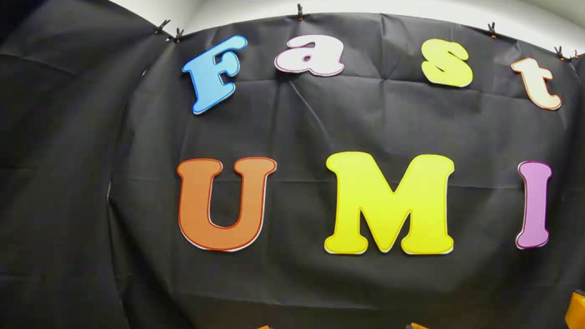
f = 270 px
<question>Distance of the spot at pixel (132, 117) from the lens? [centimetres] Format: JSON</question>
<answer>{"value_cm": 83.7}</answer>
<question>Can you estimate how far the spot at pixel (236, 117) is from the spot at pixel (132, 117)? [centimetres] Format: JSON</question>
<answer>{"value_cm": 41.0}</answer>
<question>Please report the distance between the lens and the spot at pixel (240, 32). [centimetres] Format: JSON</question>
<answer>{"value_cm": 94.5}</answer>
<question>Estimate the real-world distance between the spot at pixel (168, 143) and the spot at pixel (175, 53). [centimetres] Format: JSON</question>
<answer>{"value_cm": 48.2}</answer>
